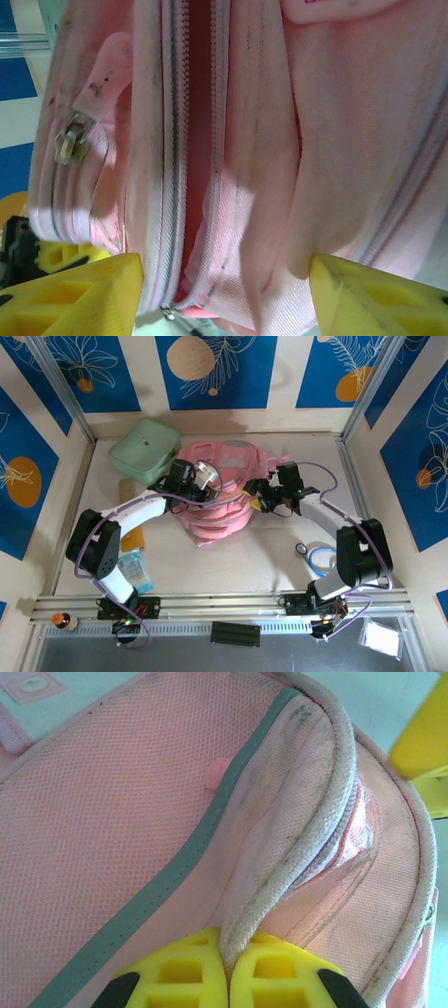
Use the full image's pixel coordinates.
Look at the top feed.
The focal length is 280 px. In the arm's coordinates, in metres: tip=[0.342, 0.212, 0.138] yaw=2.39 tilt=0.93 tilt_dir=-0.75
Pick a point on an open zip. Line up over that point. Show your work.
Open zip: at (171, 140)
Where the gripper would land: (256, 250)
Offset right in the image ≈ -0.017 m
Offset up in the image ≈ 0.043 m
Image right, in the arm's axes = (cos(yaw), sin(yaw)) = (cos(2.39), sin(2.39)) = (-0.731, 0.683)
Image up, in the arm's axes = (-sin(yaw), cos(yaw)) = (-0.683, -0.731)
Move = offset right × image right + offset up × image up = -0.017 × (-0.731, 0.683) + 0.043 × (-0.683, -0.731) = (-0.017, -0.043) m
New position = tip + move = (0.342, 0.212) + (-0.017, -0.043) = (0.325, 0.169) m
Length of the move = √((-0.017)² + (-0.043)²) = 0.046 m
Lined up to begin with (within 0.02 m)? 0.046 ≥ 0.02, so no
